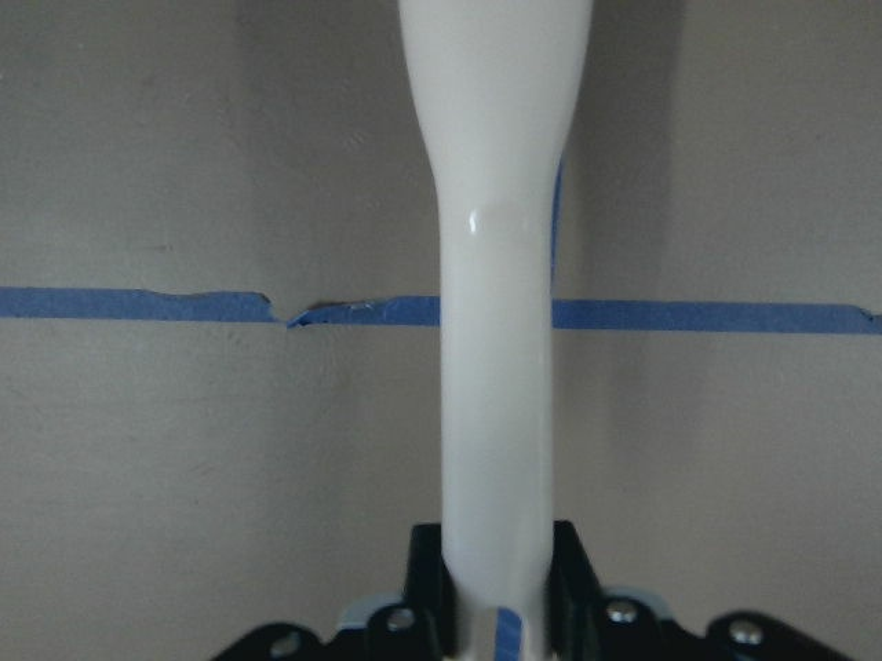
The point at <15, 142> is 0 cm above the table.
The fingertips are 6 cm off the table.
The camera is 19 cm above the table.
